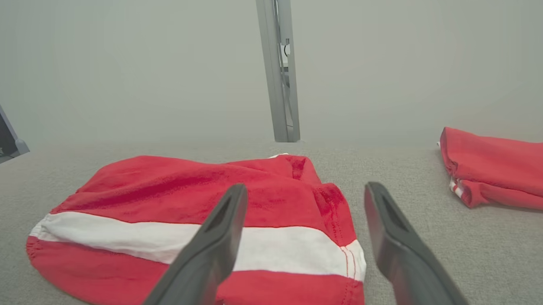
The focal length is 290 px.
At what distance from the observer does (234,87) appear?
776mm

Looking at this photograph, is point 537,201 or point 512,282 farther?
point 537,201

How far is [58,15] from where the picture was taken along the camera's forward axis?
0.824 meters

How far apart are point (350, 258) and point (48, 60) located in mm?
1044

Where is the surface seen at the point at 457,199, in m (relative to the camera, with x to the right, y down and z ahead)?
(0.196, 0.050, 0.286)

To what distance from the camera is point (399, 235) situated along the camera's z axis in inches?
2.96

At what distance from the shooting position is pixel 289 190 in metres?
0.251

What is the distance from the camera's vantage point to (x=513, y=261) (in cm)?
20.8

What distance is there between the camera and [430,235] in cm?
24.4

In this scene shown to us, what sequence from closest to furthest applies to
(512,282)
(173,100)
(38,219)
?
1. (512,282)
2. (38,219)
3. (173,100)

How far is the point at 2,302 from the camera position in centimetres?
24.9

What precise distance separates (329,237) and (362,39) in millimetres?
549

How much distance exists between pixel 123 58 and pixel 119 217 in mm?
694

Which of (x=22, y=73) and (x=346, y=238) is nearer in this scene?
(x=346, y=238)

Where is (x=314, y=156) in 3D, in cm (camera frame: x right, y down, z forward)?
(6.3, 0.5, 42.6)

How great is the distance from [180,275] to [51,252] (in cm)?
26.0

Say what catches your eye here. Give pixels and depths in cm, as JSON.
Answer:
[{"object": "garment", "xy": [160, 190], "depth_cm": 28.3}]

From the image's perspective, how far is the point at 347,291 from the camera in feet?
0.601
